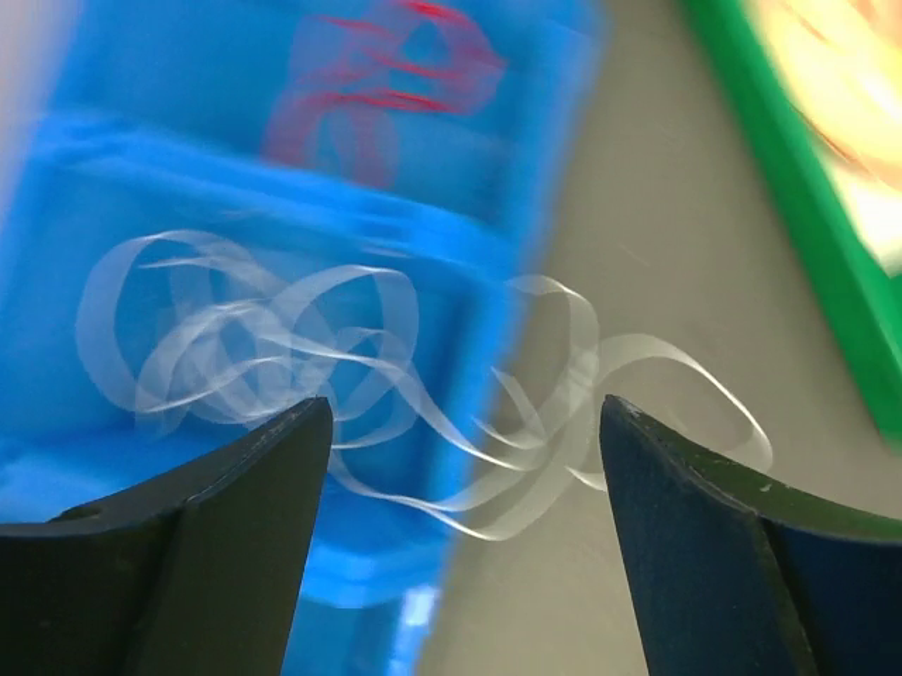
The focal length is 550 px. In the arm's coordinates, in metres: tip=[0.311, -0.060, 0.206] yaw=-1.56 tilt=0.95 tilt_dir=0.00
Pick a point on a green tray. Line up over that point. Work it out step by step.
Green tray: pixel (860, 296)
Where the gripper would land: (463, 397)
Gap right in the image ≈ 0.205 m
Gap up in the image ≈ 0.051 m
Image right, in the arm's axes = (cos(yaw), sin(yaw)) = (cos(-1.56), sin(-1.56)) = (0.011, -1.000)
Image up, in the arm's axes = (-sin(yaw), cos(yaw)) = (1.000, 0.011)
Move = gap right × image right + gap up × image up = 0.205 × (0.011, -1.000) + 0.051 × (1.000, 0.011) = (0.053, -0.204) m
Target = tip + move = (0.311, -0.060) + (0.053, -0.204) = (0.364, -0.264) m
Distance to move = √(0.053² + (-0.204)²) = 0.211 m
Lined up before moving (within 0.02 m)? 0.211 ≥ 0.02, so no
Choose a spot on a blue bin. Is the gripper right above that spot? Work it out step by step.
Blue bin: pixel (145, 148)
Where the gripper would land: (463, 397)
Gap right in the image ≈ -0.139 m
Gap up in the image ≈ 0.110 m
Image right, in the arm's axes = (cos(yaw), sin(yaw)) = (cos(-1.56), sin(-1.56)) = (0.011, -1.000)
Image up, in the arm's axes = (-sin(yaw), cos(yaw)) = (1.000, 0.011)
Move = gap right × image right + gap up × image up = -0.139 × (0.011, -1.000) + 0.110 × (1.000, 0.011) = (0.108, 0.140) m
Target = tip + move = (0.311, -0.060) + (0.108, 0.140) = (0.419, 0.080) m
Distance to move = √(0.108² + 0.140²) = 0.177 m
Lined up (within 0.02 m)? 0.177 ≥ 0.02, so no
